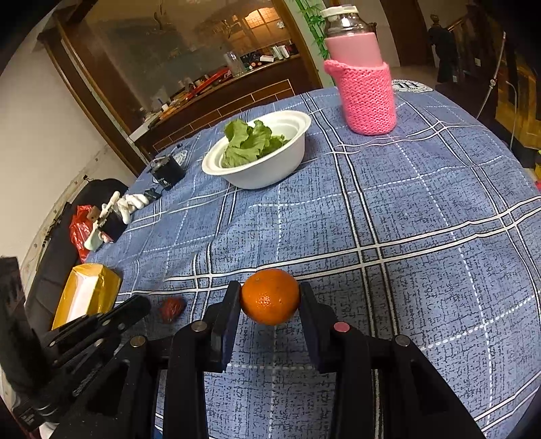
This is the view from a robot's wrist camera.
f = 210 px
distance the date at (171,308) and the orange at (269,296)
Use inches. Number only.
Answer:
5.3
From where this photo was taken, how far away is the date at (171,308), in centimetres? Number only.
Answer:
18.4
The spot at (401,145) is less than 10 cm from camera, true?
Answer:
no
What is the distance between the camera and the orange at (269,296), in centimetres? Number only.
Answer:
10.2
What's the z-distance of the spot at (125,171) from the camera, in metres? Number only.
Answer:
1.483
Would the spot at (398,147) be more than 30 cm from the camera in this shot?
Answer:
no
